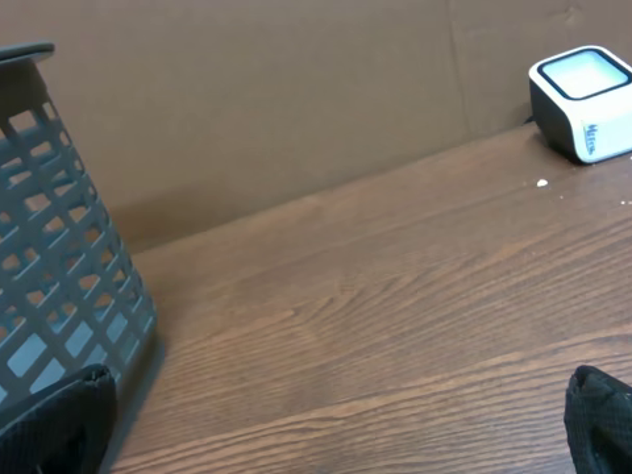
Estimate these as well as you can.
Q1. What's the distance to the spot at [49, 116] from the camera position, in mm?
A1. It's 321 millimetres away.

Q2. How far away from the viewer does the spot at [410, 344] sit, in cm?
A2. Maybe 32.2 centimetres.

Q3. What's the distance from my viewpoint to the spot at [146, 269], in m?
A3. 0.612 metres.

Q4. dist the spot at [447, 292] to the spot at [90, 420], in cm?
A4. 30.9 centimetres or so.

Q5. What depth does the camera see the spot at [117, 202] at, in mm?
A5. 662 millimetres.

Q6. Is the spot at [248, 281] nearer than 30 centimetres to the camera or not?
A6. no

